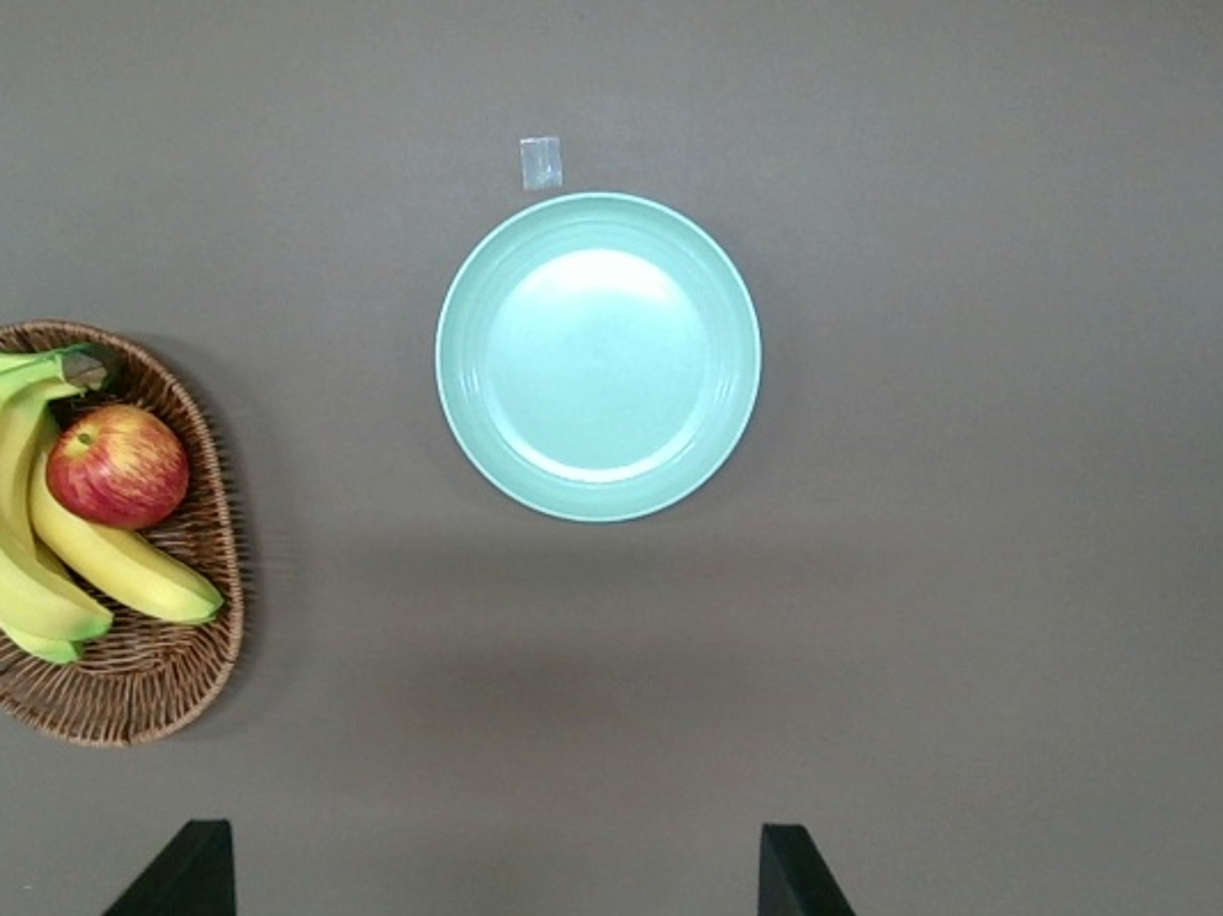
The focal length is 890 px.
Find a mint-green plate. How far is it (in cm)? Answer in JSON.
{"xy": [595, 354], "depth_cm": 55.6}
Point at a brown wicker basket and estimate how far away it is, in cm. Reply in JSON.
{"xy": [159, 660], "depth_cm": 60.3}
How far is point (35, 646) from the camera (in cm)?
55.5
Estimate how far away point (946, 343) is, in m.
0.549
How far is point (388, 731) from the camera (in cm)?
61.1
